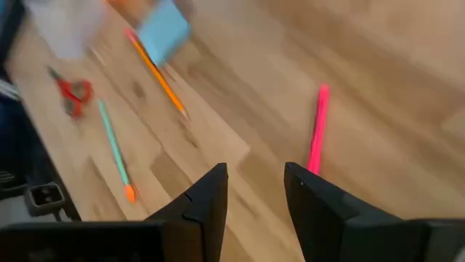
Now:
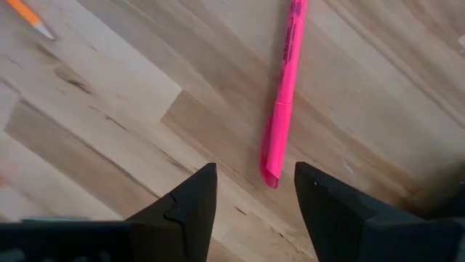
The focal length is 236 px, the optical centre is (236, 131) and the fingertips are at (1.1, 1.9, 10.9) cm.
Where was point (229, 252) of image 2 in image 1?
out of view
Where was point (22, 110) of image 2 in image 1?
[162, 157]
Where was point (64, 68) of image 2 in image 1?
[187, 133]
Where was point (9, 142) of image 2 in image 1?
[150, 175]
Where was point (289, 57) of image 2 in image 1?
[317, 131]
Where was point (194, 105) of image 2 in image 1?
[257, 160]
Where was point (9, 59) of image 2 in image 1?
[163, 128]
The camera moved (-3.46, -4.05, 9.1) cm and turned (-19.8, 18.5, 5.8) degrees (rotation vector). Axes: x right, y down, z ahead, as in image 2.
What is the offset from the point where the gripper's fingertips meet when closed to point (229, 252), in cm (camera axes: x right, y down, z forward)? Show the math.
Same point in image 1: out of view, so can't triangulate
Depth ≈ 21.9 cm
Right of the camera = (x - centre x) × depth / focal length = (229 - 236) × 21.9 / 236 = -0.6 cm
Down from the camera = (y - centre y) × depth / focal length = (252 - 131) × 21.9 / 236 = 11.2 cm
From the fingertips = (right, down, depth) - fingertips = (-0.6, 11.2, 21.9) - (1.1, 1.9, 10.9) = (-1.7, 9.3, 11.0) cm
Would the fingertips close on that exact spot? no
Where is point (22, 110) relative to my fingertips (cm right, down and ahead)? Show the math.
Same point in image 1: (162, 157)
Lens distortion: small
With the camera's turn undone = (162, 157) rotated by (19.8, -18.5, -5.8) degrees = (61, 84)
Disparity in x = 61 - 22 = 39 px
Pixels from centre = 61 - 236 = -175 px
Depth = (focal length × move right - pixels from centre × move ahead) / disparity = (236 × (-3.46) - (-175) × 9.1) / 39 = (-816.56 - (-1592.5)) / 39 = 775.94 / 39 = 19.9 cm
Right of the camera ≈ -18.3 cm
Down from the camera ≈ -1.8 cm
From the fingertips = (right, down, depth) - fingertips = (-18.3, -1.8, 19.9) - (1.1, 1.9, 10.9) = (-19.4, -3.7, 9.0) cm
Would the fingertips close on that exact spot? no
